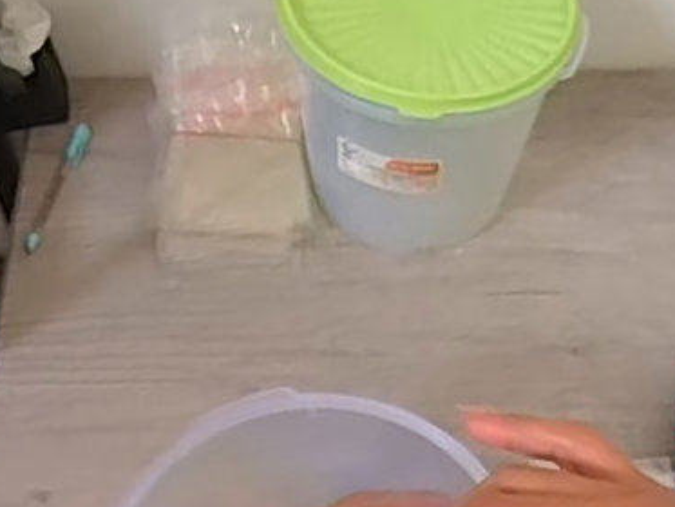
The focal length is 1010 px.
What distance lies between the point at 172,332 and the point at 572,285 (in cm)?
31.4

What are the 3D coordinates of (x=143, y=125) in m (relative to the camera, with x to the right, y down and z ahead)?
(-0.163, -0.108, 0.873)

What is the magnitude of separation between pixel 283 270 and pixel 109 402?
0.164 m

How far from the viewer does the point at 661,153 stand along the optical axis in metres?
0.868

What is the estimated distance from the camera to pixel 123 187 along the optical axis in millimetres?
833

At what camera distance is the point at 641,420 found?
2.400 feet

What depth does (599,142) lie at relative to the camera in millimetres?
872

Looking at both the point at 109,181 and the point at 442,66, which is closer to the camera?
the point at 442,66

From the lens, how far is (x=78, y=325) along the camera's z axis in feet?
2.538

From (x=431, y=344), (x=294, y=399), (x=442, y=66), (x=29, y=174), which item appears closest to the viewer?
(x=294, y=399)

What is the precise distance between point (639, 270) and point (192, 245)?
0.356 metres

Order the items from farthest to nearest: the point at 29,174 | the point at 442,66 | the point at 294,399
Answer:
the point at 29,174 > the point at 442,66 > the point at 294,399

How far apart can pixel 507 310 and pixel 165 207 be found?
28.0cm

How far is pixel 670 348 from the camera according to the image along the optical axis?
0.761 meters

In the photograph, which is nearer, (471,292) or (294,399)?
(294,399)

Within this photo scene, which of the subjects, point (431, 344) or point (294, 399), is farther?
point (431, 344)

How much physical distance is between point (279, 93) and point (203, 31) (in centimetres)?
8.1

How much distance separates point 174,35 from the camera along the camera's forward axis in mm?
839

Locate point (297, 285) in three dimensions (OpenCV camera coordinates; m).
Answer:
(-0.030, 0.025, 0.791)

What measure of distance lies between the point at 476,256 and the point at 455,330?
0.071 m

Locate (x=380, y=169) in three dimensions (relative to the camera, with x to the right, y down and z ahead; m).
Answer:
(0.032, -0.060, 0.728)

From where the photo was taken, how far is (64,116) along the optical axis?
88.4 centimetres

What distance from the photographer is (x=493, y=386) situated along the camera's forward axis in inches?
29.51
